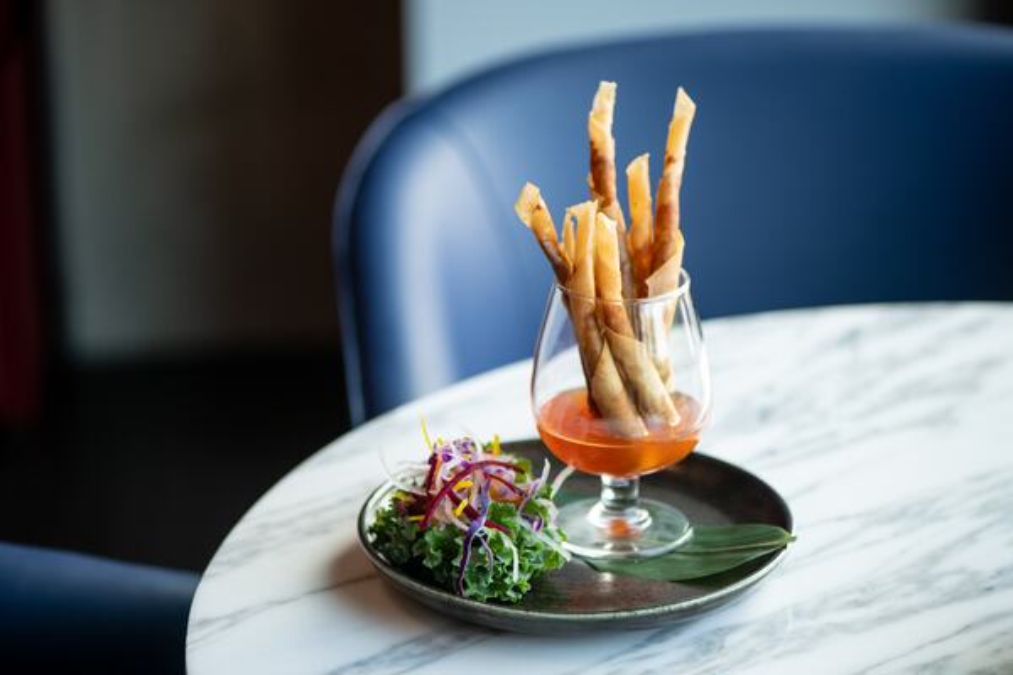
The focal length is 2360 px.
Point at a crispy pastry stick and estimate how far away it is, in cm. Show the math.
Pixel: (667, 233)
Endpoints: (660, 375), (681, 88)
Size in pixels = √((681 − 660)² + (375 − 88)²) = 288 px
Actual size ≈ 15.5 cm
Depth = focal length × actual size ÷ size in pixels = 2360 × 15.5 ÷ 288 = 127.0 cm
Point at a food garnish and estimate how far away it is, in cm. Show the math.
Pixel: (471, 520)
Endpoints: (385, 503), (563, 540)
Size in pixels = √((563 − 385)² + (540 − 503)²) = 182 px
Actual size ≈ 9.5 cm
Depth = focal length × actual size ÷ size in pixels = 2360 × 9.5 ÷ 182 = 123.2 cm
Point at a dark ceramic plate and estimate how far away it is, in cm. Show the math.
Pixel: (605, 589)
Endpoints: (399, 589), (790, 522)
Size in pixels = √((790 − 399)² + (589 − 522)²) = 397 px
Actual size ≈ 20.9 cm
Depth = focal length × actual size ÷ size in pixels = 2360 × 20.9 ÷ 397 = 124.2 cm
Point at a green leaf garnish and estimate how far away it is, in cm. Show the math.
Pixel: (704, 552)
Endpoints: (598, 571), (792, 535)
Size in pixels = √((792 − 598)² + (571 − 535)²) = 197 px
Actual size ≈ 10.7 cm
Depth = focal length × actual size ÷ size in pixels = 2360 × 10.7 ÷ 197 = 128.2 cm
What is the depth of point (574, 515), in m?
1.338
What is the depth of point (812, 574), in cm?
129.2
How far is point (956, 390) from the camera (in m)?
1.552
